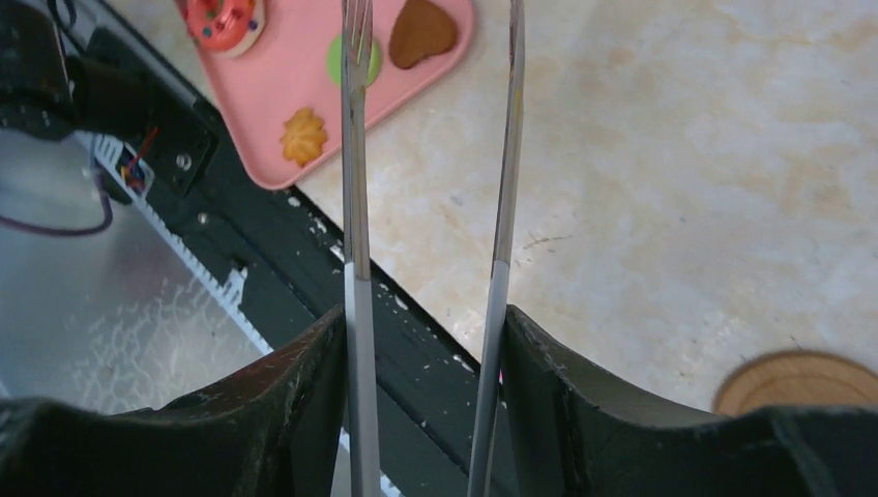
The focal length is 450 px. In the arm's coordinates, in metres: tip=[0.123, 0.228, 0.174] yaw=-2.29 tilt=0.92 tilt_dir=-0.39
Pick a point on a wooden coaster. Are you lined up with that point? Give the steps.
Wooden coaster: pixel (796, 377)
Going straight down, the gripper lands at: (527, 279)
Offset right in the picture ≈ 0.148 m
Offset up in the picture ≈ -0.047 m
Picture right, in the arm's axes = (cos(yaw), sin(yaw)) = (cos(-2.29), sin(-2.29)) = (-0.659, -0.752)
Picture up, in the arm's axes = (-sin(yaw), cos(yaw)) = (0.752, -0.659)
Move = offset right × picture right + offset up × picture up = 0.148 × (-0.659, -0.752) + (-0.047) × (0.752, -0.659) = (-0.133, -0.080) m
Target = tip + move = (0.123, 0.228) + (-0.133, -0.080) = (-0.010, 0.148) m
Distance to move = √((-0.133)² + (-0.080)²) = 0.155 m
Lined up (within 0.02 m)? 0.155 ≥ 0.02, so no
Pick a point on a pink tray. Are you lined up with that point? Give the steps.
Pink tray: pixel (272, 82)
Going straight down, the gripper lands at: (527, 279)
Offset right in the picture ≈ -0.209 m
Offset up in the picture ≈ 0.156 m
Picture right, in the arm's axes = (cos(yaw), sin(yaw)) = (cos(-2.29), sin(-2.29)) = (-0.659, -0.752)
Picture up, in the arm's axes = (-sin(yaw), cos(yaw)) = (0.752, -0.659)
Move = offset right × picture right + offset up × picture up = -0.209 × (-0.659, -0.752) + 0.156 × (0.752, -0.659) = (0.255, 0.054) m
Target = tip + move = (0.123, 0.228) + (0.255, 0.054) = (0.378, 0.282) m
Distance to move = √(0.255² + 0.054²) = 0.261 m
Lined up (within 0.02 m)? 0.261 ≥ 0.02, so no
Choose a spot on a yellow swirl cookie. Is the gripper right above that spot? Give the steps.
Yellow swirl cookie: pixel (302, 139)
Going straight down, the gripper lands at: (527, 279)
Offset right in the picture ≈ -0.174 m
Offset up in the picture ≈ 0.104 m
Picture right, in the arm's axes = (cos(yaw), sin(yaw)) = (cos(-2.29), sin(-2.29)) = (-0.659, -0.752)
Picture up, in the arm's axes = (-sin(yaw), cos(yaw)) = (0.752, -0.659)
Move = offset right × picture right + offset up × picture up = -0.174 × (-0.659, -0.752) + 0.104 × (0.752, -0.659) = (0.193, 0.062) m
Target = tip + move = (0.123, 0.228) + (0.193, 0.062) = (0.316, 0.290) m
Distance to move = √(0.193² + 0.062²) = 0.203 m
Lined up (within 0.02 m)? 0.203 ≥ 0.02, so no
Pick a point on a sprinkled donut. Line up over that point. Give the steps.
Sprinkled donut: pixel (224, 21)
Going straight down, the gripper lands at: (527, 279)
Offset right in the picture ≈ -0.230 m
Offset up in the picture ≈ 0.196 m
Picture right, in the arm's axes = (cos(yaw), sin(yaw)) = (cos(-2.29), sin(-2.29)) = (-0.659, -0.752)
Picture up, in the arm's axes = (-sin(yaw), cos(yaw)) = (0.752, -0.659)
Move = offset right × picture right + offset up × picture up = -0.230 × (-0.659, -0.752) + 0.196 × (0.752, -0.659) = (0.299, 0.044) m
Target = tip + move = (0.123, 0.228) + (0.299, 0.044) = (0.422, 0.272) m
Distance to move = √(0.299² + 0.044²) = 0.302 m
Already lined up (within 0.02 m)? 0.302 ≥ 0.02, so no
